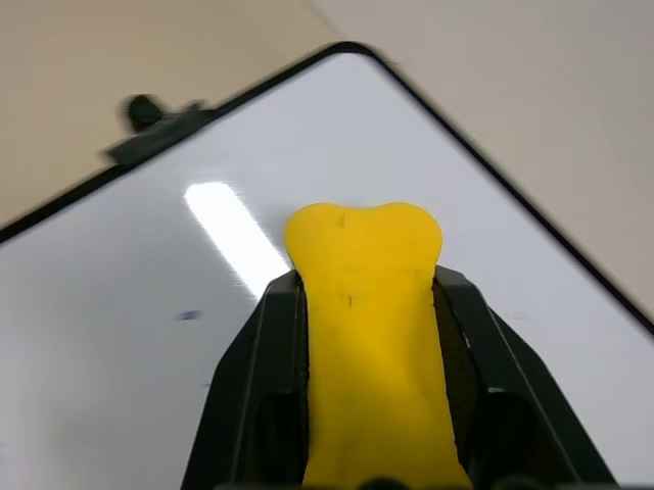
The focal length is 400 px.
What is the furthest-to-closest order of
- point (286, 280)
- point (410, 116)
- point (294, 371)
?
point (410, 116)
point (286, 280)
point (294, 371)

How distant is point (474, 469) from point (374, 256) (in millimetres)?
45

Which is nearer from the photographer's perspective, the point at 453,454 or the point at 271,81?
the point at 453,454

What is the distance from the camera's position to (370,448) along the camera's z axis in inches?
2.86

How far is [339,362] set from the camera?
7.9 cm

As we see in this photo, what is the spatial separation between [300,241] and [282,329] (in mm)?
28

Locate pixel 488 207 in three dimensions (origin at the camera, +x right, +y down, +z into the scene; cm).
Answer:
(5.0, -1.1, 12.0)

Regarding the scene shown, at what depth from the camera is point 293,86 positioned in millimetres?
131

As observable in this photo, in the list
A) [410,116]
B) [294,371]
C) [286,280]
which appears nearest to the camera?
[294,371]

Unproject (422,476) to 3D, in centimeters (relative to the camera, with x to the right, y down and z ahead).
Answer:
(1.8, 4.1, 7.1)

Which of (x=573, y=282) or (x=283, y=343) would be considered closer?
(x=283, y=343)

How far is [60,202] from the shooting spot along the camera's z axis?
0.113 m

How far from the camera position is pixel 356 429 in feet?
0.242

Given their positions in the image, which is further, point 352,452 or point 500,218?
point 500,218

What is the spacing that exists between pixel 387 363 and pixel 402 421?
0.41 inches

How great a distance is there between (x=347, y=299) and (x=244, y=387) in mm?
31

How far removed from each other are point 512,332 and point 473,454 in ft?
0.075

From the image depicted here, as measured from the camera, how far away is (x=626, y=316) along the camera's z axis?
0.369 ft

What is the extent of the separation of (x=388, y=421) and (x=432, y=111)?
0.329 ft

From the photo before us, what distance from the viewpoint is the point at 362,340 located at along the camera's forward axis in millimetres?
81

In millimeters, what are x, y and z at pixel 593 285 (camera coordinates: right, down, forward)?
(78, 12, 114)

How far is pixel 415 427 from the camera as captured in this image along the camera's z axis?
0.073m

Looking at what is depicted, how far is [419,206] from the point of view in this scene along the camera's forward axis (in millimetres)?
113
